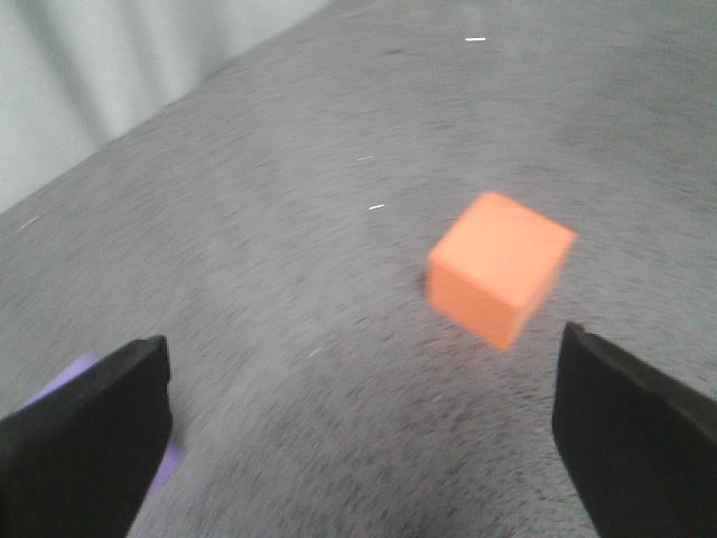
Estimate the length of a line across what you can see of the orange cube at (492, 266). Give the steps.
Actual span ≈ 8.5 cm
Opposite edges: (459, 323), (527, 209)
Span in pixels = √((527 - 459)² + (323 - 209)²) = 133 px
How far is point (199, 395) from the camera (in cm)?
34.1
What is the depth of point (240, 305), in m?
0.37
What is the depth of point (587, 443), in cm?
9.7
